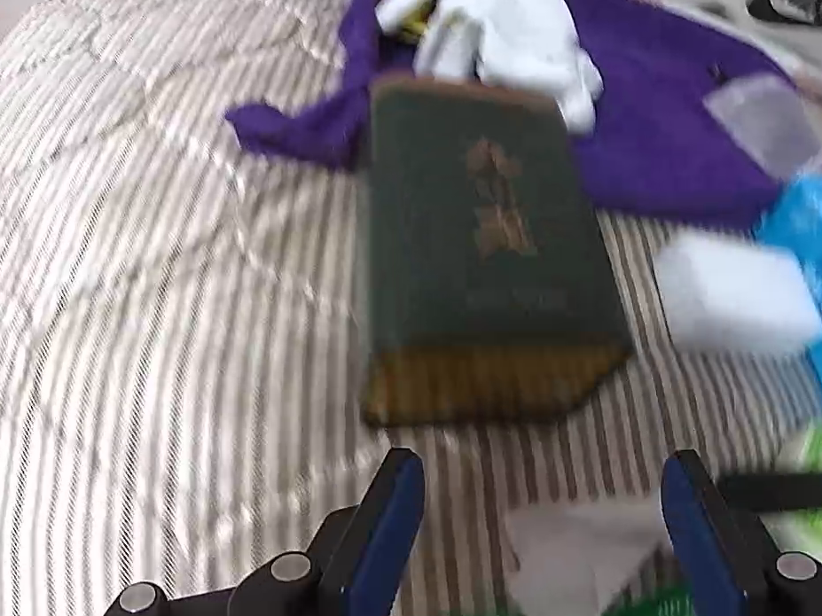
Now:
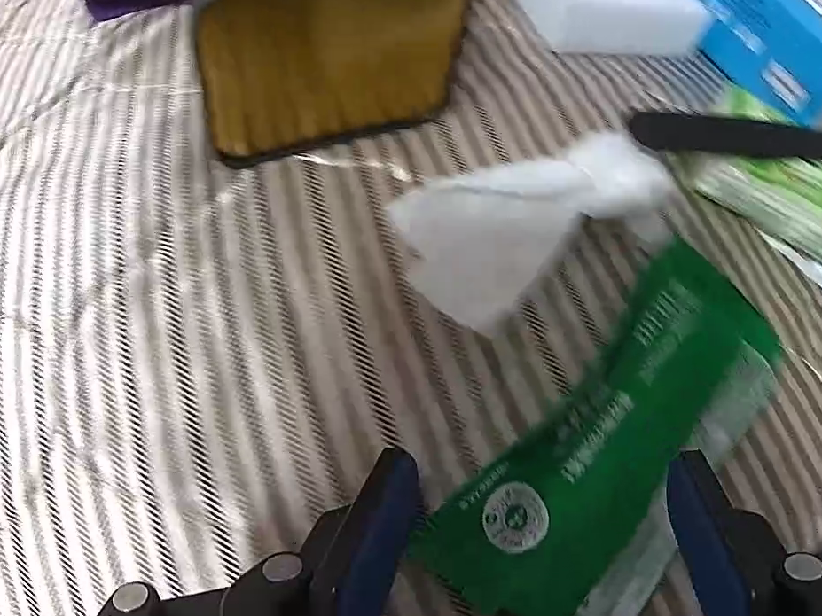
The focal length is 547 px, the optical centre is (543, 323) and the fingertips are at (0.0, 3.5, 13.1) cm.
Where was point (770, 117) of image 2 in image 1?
out of view
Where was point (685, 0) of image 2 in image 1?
[804, 307]
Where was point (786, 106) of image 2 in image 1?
out of view
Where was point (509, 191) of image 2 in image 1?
[605, 528]
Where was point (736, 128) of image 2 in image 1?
[805, 483]
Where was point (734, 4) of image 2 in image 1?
out of view
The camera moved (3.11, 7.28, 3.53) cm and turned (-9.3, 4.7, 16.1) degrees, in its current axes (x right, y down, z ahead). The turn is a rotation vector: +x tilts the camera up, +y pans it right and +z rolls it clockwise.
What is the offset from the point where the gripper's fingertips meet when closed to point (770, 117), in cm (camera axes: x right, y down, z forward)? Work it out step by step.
Same point in image 1: out of view, so can't triangulate
Depth by eye ≈ 19.6 cm
Right of the camera ≈ 9.2 cm
Down from the camera ≈ -8.3 cm
Offset = (right, down, depth) − fingertips = (9.2, -8.3, 19.6) − (0.0, 3.5, 13.1) = (9.2, -11.8, 6.5) cm
Would closing now pinch that exact spot? no
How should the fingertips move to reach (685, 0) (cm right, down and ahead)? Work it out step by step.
Same point in image 1: (804, 307)
Lens distortion: too large to triangulate
Depth by eye ≈ 22.0 cm
Right of the camera ≈ 6.7 cm
Down from the camera ≈ -15.3 cm
Offset = (right, down, depth) − fingertips = (6.7, -15.3, 22.0) − (0.0, 3.5, 13.1) = (6.7, -18.8, 8.9) cm
Would closing now pinch that exact spot? no
